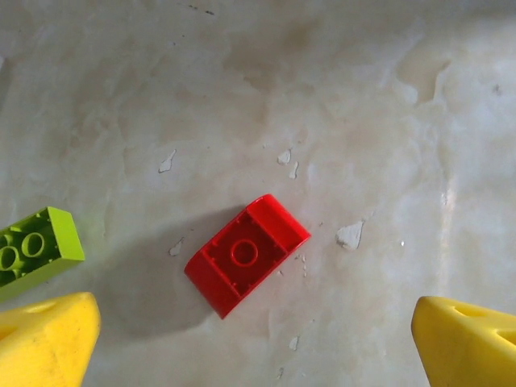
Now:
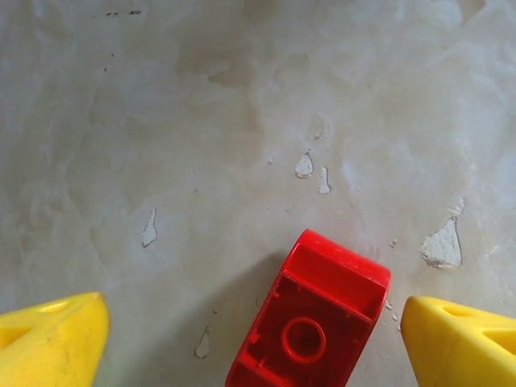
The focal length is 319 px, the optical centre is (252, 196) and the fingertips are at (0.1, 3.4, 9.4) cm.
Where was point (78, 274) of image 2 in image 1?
[105, 175]
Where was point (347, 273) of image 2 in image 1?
[285, 224]
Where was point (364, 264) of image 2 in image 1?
[296, 224]
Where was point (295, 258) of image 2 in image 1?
[256, 204]
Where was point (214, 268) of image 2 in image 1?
[201, 201]
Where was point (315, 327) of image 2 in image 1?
[253, 248]
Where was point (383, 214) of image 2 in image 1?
[322, 204]
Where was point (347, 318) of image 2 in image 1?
[274, 247]
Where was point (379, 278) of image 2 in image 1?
[301, 233]
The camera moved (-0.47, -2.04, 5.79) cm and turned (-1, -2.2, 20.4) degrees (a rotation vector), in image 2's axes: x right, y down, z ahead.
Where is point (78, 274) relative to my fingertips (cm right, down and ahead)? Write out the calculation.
In image 1: (105, 175)
Lens distortion: small
With the camera's turn undone = (105, 175) rotated by (1, 2.2, -20.4) degrees = (120, 219)
Shift in y = 219 - 274 = -55 px
Pixels from centre = 219 - 196 = 23 px
Depth = (focal length · move down - pixels from centre · move ahead) / shift = (319 · (-2.04) - 23 · 5.79) / (-55) = (-650.76 - 133.17) / (-55) = -783.93 / (-55) = 14.3 cm
Right of the camera = (x - centre x) · depth / focal length = (78 - 252) · 14.3 / 319 = -7.8 cm
Down from the camera = (y - centre y) · depth / focal length = (274 - 196) · 14.3 / 319 = 3.5 cm
From the fingertips = (right, down, depth) - fingertips = (-7.8, 3.5, 14.3) - (0.1, 3.4, 9.4) = (-7.9, 0.1, 4.9) cm
Between the fingers? no
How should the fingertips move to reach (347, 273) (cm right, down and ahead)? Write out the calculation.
In image 1: (285, 224)
Lens distortion: small
With the camera's turn undone = (285, 224) rotated by (1, 2.2, -20.4) degrees = (304, 203)
Shift in y = 203 - 273 = -70 px
Pixels from centre = 203 - 196 = 7 px
Depth = (focal length · move down - pixels from centre · move ahead) / shift = (319 · (-2.04) - 7 · 5.79) / (-70) = (-650.76 - 40.53) / (-70) = -691.29 / (-70) = 9.9 cm
Right of the camera = (x - centre x) · depth / focal length = (347 - 252) · 9.9 / 319 = 2.9 cm
Down from the camera = (y - centre y) · depth / focal length = (273 - 196) · 9.9 / 319 = 2.4 cm
From the fingertips = (right, down, depth) - fingertips = (2.9, 2.4, 9.9) - (0.1, 3.4, 9.4) = (2.8, -1.0, 0.5) cm
Between the fingers? maybe
